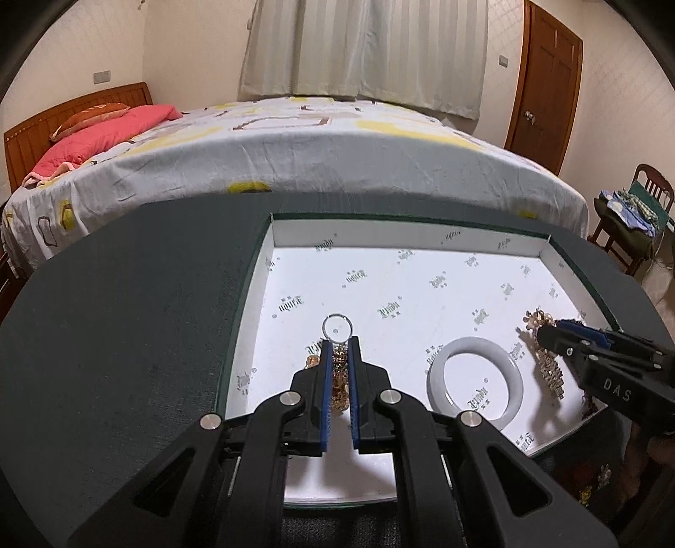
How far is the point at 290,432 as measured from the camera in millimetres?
64

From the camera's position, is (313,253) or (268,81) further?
(268,81)

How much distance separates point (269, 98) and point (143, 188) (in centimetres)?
141.0

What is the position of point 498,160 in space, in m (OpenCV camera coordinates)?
(0.303, -0.235, 0.387)

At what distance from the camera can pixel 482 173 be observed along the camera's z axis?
0.40 meters

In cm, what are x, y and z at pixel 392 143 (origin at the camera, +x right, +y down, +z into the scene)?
(8.8, -23.5, 38.0)

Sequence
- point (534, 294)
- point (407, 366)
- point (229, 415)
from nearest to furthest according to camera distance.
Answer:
point (229, 415), point (407, 366), point (534, 294)

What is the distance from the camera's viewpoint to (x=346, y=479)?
0.330 feet

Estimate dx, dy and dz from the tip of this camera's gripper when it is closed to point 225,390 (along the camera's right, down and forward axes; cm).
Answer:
(-5.4, 1.6, -2.5)

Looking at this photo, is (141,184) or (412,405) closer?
(412,405)

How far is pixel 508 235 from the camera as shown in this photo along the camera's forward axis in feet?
0.79

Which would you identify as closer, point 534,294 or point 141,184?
point 534,294

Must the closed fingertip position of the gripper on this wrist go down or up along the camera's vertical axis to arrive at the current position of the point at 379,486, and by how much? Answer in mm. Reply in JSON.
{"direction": "down", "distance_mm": 66}

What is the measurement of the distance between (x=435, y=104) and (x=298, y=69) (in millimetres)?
927

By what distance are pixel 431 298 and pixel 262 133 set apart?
38.2 centimetres

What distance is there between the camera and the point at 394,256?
23.3cm

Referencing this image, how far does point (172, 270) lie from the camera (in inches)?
8.41

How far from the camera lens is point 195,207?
330 mm

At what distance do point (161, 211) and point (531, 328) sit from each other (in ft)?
1.62

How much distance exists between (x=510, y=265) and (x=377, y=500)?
0.859 feet

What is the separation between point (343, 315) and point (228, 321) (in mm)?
84

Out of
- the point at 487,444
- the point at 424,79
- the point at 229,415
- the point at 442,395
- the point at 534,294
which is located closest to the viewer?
the point at 487,444

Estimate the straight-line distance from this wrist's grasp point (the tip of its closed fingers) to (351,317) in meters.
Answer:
0.05

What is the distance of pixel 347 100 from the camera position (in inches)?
53.98

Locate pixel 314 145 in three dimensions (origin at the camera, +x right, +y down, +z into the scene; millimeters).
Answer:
(-43, -226, 379)

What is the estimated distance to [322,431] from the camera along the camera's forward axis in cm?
6.4

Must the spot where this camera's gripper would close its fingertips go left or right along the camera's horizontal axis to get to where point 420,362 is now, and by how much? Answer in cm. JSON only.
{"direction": "right", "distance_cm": 5.2}
